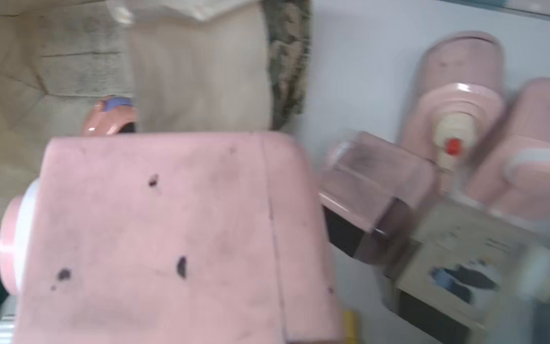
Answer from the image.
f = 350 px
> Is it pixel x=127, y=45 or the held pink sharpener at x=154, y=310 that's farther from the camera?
pixel x=127, y=45
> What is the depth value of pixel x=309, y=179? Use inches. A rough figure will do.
3
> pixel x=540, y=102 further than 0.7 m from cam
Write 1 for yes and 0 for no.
0
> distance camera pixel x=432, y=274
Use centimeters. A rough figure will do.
25
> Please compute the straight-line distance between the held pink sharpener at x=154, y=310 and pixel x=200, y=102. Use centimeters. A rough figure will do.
17
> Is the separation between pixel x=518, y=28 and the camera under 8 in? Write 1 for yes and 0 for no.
0
